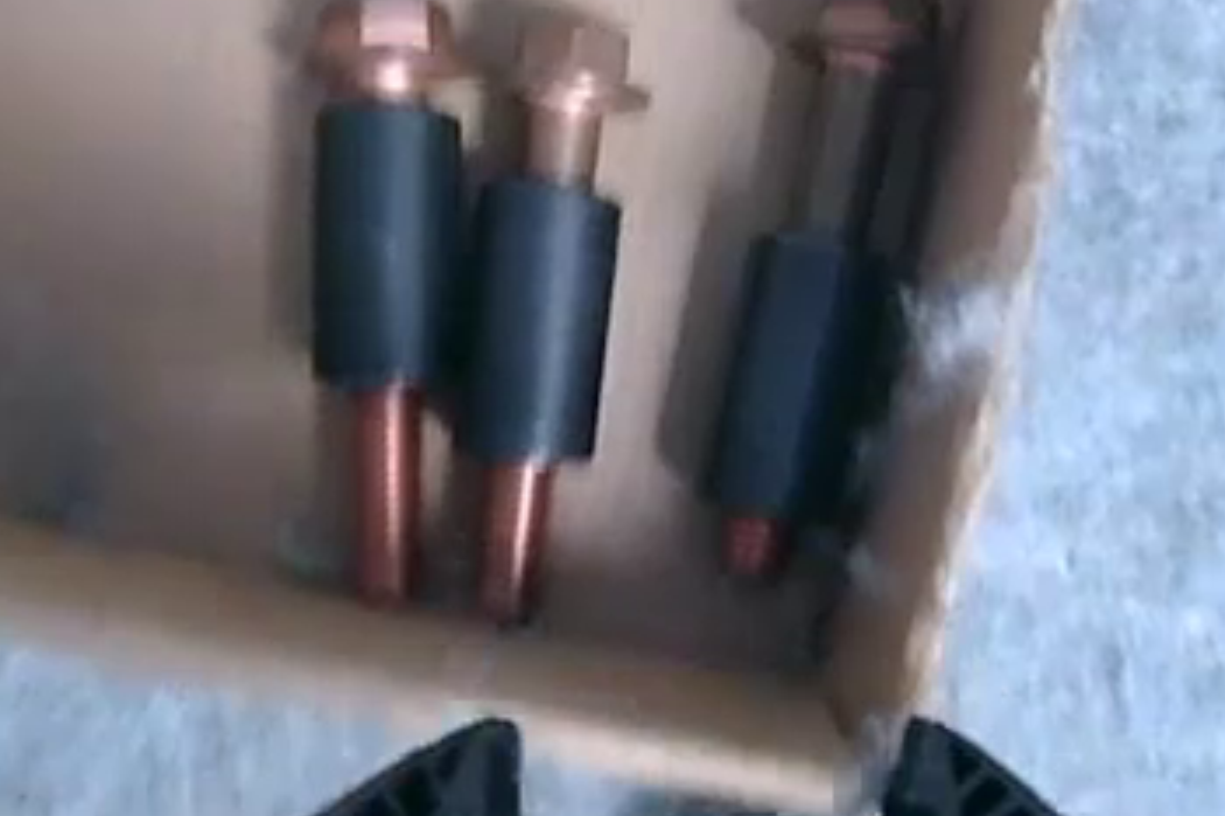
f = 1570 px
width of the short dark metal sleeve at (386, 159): 0.7 in.
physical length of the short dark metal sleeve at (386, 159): 1.3 in.
